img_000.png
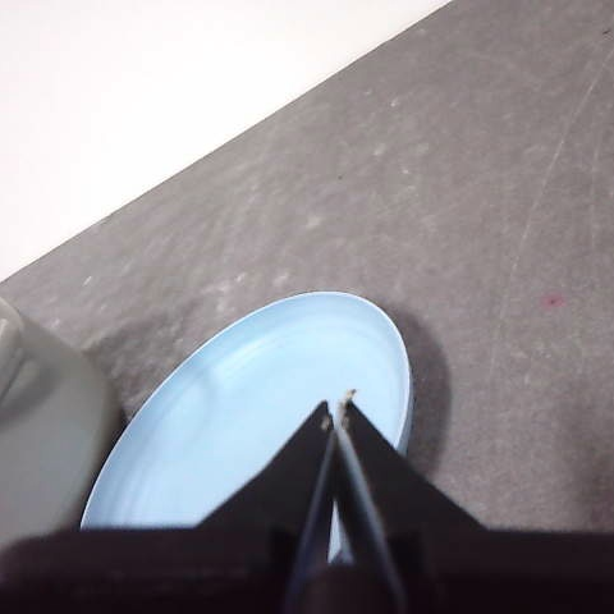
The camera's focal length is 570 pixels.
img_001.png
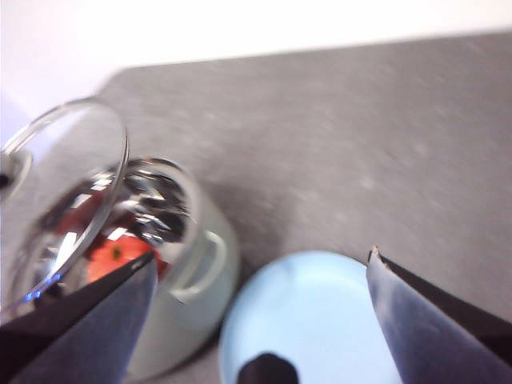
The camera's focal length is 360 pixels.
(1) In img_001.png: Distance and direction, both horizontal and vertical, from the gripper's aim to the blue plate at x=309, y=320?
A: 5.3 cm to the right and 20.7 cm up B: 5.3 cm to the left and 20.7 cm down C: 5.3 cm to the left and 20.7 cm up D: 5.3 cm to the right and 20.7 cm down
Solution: D
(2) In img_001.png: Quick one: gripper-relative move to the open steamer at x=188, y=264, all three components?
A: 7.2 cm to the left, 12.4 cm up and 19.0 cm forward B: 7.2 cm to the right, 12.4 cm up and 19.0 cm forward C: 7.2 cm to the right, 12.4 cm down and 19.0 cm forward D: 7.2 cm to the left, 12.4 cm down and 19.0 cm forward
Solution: D
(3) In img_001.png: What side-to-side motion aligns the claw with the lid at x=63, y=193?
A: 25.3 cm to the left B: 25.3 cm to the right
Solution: A
